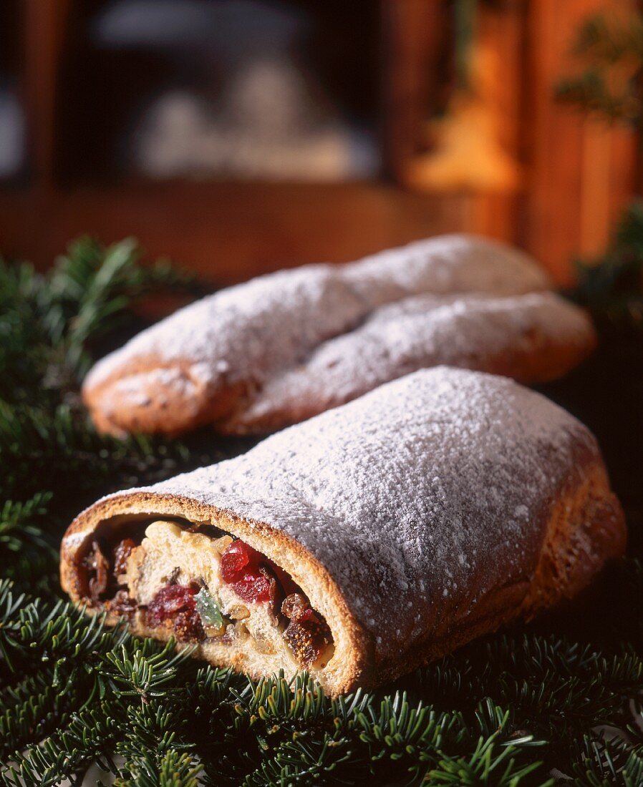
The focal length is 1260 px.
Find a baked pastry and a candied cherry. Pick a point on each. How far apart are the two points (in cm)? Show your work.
Baked pastry: at (360, 532), depth ≈ 41.5 cm
Candied cherry: at (247, 572), depth ≈ 42.1 cm
Gap in the image plane ≈ 4.0 cm
Depth gap = 42.1 - 41.5 = 0.6 cm
Total distance = √(gap in the image plane² + depth gap²) = √(4.0² + 0.6²) = 4.0 cm
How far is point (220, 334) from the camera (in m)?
0.57
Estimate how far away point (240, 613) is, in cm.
42.8
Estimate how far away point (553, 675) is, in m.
0.41
